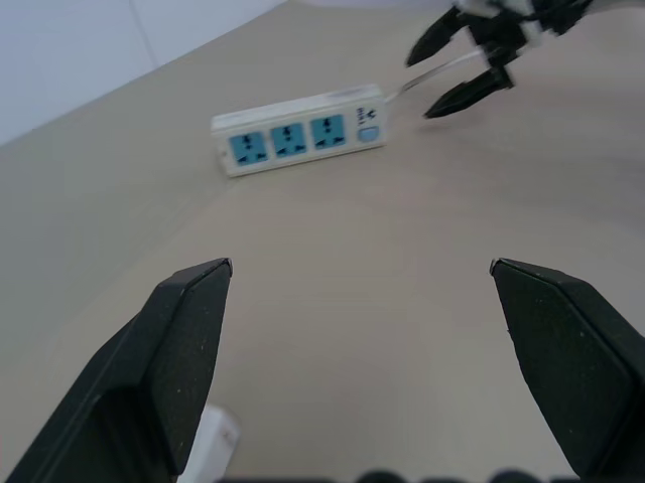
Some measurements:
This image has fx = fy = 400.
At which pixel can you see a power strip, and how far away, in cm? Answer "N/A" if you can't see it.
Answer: (299, 142), 40.2 cm
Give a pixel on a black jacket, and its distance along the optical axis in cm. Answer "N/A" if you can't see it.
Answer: N/A
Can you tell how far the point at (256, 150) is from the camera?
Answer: About 40.2 cm.
